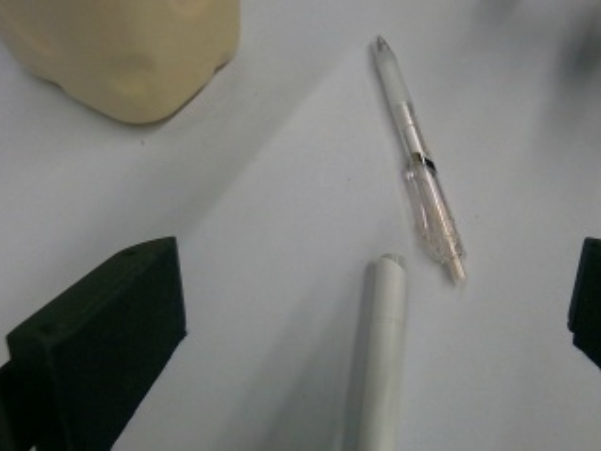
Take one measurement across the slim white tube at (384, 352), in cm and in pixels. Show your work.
True size ≈ 1.3 cm
Edge pixels: (369, 351), (402, 355)
Apparent size = √((402 - 369)² + (355 - 351)²) = 33 px
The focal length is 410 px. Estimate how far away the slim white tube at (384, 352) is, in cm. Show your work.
Distance = focal length · true size / apparent size = 410 · 1.3 / 33 = 16.2 cm
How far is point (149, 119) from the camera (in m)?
0.177
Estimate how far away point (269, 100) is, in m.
0.210
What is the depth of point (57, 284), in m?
0.152
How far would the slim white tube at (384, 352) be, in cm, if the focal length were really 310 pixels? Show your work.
Distance = focal length · true size / apparent size = 310 · 1.3 / 33 = 12.2 cm
